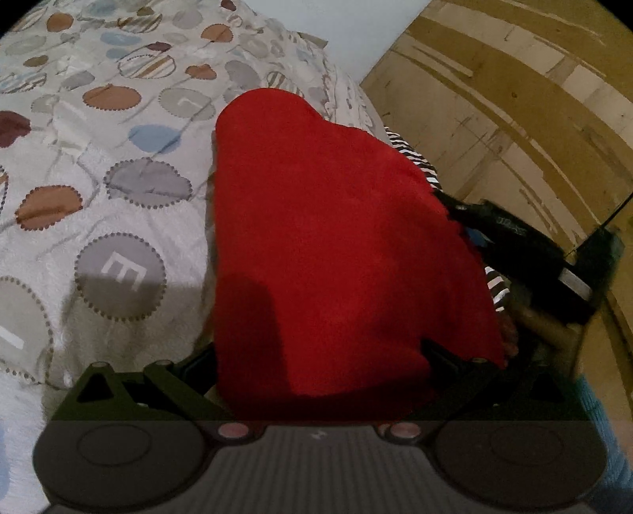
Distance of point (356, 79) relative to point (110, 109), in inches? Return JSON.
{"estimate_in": 60.3}
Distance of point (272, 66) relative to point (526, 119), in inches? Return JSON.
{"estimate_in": 30.5}
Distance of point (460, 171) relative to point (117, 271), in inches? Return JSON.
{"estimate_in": 39.2}
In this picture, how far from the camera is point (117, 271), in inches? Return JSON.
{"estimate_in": 5.5}
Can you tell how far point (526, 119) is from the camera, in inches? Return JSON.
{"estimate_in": 25.8}
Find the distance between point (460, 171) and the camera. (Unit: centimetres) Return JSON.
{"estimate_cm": 86.6}
